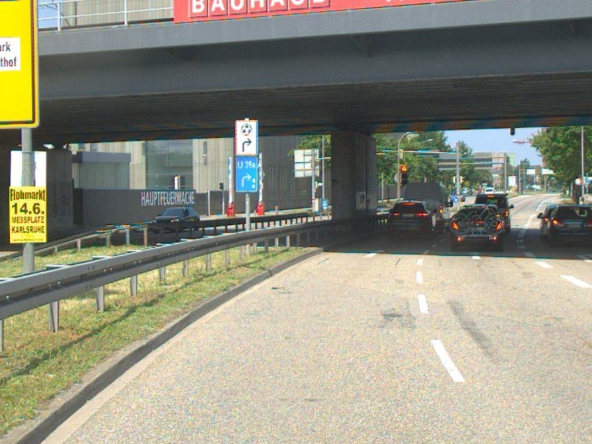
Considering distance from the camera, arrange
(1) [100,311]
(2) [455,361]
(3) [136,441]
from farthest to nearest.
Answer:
(1) [100,311], (2) [455,361], (3) [136,441]

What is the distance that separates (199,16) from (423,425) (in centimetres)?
2576

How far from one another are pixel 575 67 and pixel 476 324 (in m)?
17.7

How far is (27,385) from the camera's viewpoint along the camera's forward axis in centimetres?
841

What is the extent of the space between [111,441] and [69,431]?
52cm

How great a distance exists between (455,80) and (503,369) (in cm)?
2153

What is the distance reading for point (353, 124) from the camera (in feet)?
173

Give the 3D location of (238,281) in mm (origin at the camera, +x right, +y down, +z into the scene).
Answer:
(-1059, 1039, 19637)

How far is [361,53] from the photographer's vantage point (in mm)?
32842

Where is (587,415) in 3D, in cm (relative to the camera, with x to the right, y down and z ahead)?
(234, 149, 867)

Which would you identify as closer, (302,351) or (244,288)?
(302,351)

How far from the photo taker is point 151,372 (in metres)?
10.3

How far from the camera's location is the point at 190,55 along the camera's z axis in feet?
114

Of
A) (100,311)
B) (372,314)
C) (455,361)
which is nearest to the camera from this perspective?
(455,361)

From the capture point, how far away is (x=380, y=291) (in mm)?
19978

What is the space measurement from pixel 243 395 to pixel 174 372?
1.40 m

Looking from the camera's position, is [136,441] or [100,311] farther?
[100,311]

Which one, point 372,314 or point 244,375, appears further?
point 372,314

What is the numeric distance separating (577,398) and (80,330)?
5.48 metres

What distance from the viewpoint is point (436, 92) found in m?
35.5

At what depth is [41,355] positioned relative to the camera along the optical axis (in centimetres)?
1000

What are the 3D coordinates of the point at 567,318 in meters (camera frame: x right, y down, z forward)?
(3.98, 1.35, 15.81)

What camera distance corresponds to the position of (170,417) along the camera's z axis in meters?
8.08
